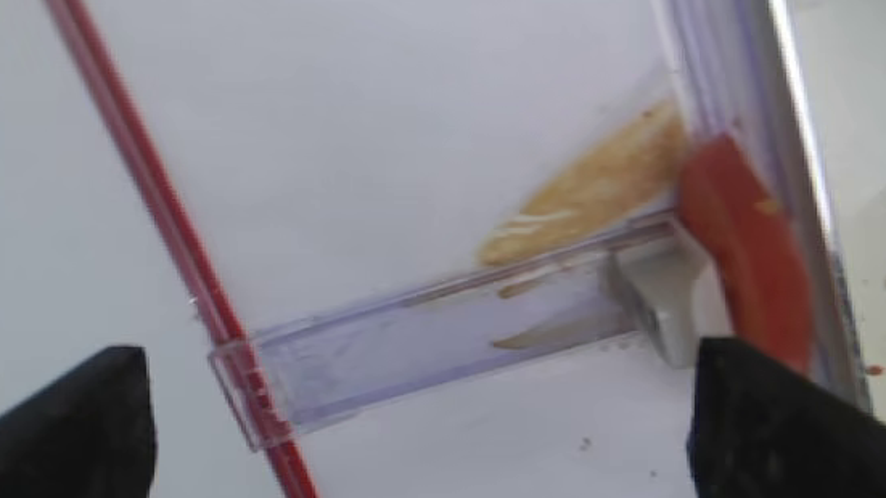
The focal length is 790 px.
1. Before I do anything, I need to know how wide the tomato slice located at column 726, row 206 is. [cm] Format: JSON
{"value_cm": 1.9}
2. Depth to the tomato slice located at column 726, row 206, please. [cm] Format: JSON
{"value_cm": 19.6}
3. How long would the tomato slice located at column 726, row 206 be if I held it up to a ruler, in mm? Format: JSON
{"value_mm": 61}
